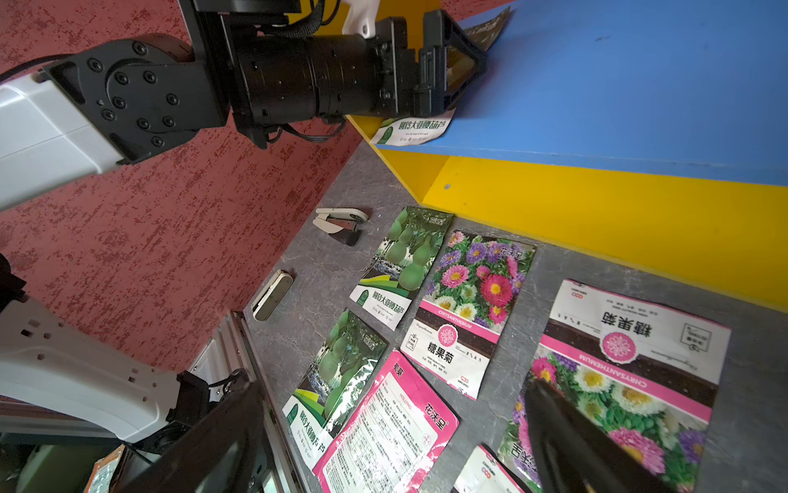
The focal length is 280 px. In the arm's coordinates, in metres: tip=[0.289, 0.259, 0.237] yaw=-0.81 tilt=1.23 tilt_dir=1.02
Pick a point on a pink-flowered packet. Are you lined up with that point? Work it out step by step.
Pink-flowered packet: at (384, 452)
Spot straight below the gripper: (539, 451)
Error right in the picture: about -0.162 m
Error up in the picture: about 0.004 m
Picture right, in the arm's axes = (cos(yaw), sin(yaw)) = (cos(-0.81), sin(-0.81)) = (0.689, -0.724)
Picture up, in the arm's axes = (-sin(yaw), cos(yaw)) = (0.724, 0.689)
Move = error right * picture right + error up * picture up = -0.162 * (0.689, -0.724) + 0.004 * (0.724, 0.689) = (-0.109, 0.120) m
Goal = tip + move = (0.289, 0.259) + (-0.109, 0.120) = (0.180, 0.379) m
Length of the move = sqrt((-0.109)^2 + 0.120^2) = 0.162 m
Lined up (within 0.02 m)? 0.162 >= 0.02, so no
